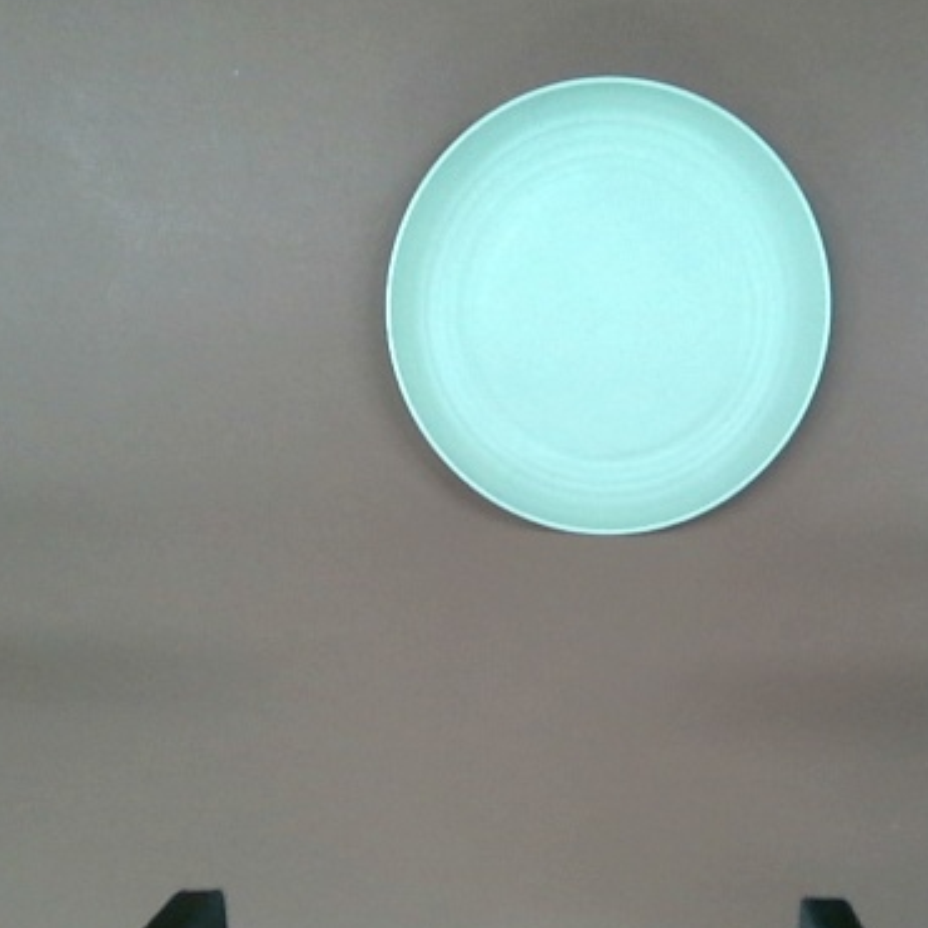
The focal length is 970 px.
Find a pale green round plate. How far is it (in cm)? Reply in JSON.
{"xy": [610, 309], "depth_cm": 50.9}
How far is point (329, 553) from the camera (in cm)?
54.9
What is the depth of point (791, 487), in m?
0.535
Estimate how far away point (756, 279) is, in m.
0.500
